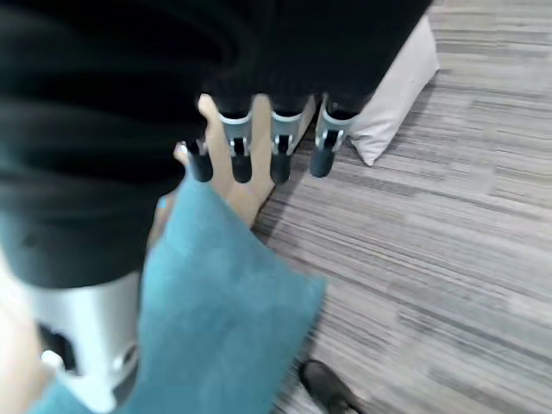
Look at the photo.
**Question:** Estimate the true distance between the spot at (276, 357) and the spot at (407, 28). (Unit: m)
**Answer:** 0.515

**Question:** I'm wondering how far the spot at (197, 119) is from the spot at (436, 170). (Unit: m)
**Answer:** 0.846

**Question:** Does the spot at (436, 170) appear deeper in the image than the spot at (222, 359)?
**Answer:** Yep

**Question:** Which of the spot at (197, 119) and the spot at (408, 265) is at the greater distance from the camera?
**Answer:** spot at (408, 265)

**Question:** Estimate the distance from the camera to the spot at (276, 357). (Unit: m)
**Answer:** 0.489

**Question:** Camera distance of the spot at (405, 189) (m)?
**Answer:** 0.748

